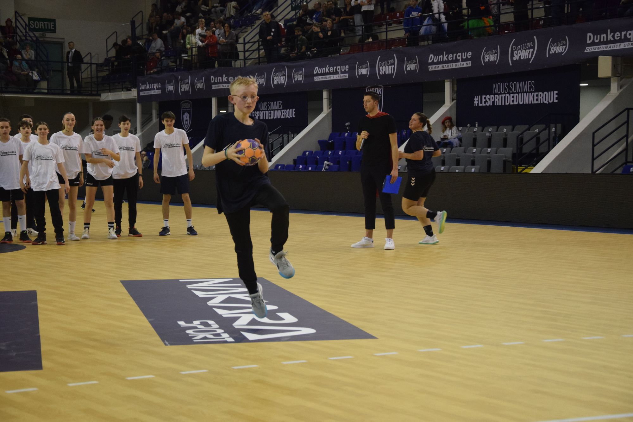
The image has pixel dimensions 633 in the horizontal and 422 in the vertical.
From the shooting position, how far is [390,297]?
6.55 meters

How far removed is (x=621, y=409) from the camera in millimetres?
3484

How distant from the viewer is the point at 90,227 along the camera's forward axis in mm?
13750

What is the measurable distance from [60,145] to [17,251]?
1.97m

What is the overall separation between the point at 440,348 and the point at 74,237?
8092 mm

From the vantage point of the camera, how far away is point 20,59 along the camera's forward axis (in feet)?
93.2

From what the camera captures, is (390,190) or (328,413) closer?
(328,413)

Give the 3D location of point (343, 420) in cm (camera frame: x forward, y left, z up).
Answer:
(334, -13, -99)

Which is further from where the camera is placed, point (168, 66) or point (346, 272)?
point (168, 66)

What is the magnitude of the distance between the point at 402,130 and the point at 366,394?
16383mm

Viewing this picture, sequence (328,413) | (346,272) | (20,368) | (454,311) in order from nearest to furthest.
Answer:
1. (328,413)
2. (20,368)
3. (454,311)
4. (346,272)

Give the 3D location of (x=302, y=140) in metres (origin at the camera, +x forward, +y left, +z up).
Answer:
(21.78, 0.44, 2.19)

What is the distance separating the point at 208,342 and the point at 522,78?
572 inches

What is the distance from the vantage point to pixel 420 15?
62.5 feet

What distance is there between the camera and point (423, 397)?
3686 mm

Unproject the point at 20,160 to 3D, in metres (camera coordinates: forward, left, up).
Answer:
(10.85, 4.55, 0.77)

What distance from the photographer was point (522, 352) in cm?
460

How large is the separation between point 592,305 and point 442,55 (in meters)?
12.7

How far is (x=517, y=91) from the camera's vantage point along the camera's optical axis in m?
17.6

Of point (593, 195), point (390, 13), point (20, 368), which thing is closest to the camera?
point (20, 368)

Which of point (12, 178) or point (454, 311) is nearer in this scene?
point (454, 311)

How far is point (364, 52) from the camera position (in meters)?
19.9

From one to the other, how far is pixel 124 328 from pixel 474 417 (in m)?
2.92
